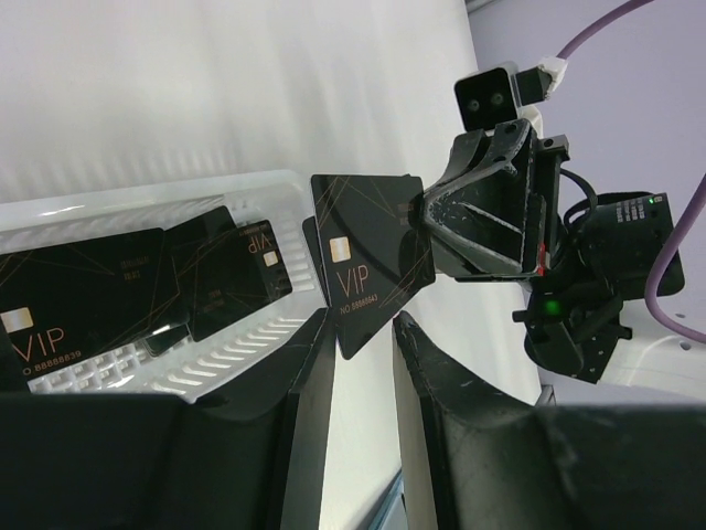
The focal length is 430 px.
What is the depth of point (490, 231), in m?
0.248
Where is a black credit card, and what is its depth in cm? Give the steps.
Location: (79, 300)
Endpoints: (74, 243), (102, 352)
Size in the image = √((102 − 74)² + (352 − 243)²) = 113 px
True size ≈ 5.2 cm
Depth = focal length × true size / size in the image = 430 × 5.2 / 113 = 19.8 cm
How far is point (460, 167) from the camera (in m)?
0.270
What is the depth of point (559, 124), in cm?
72.8
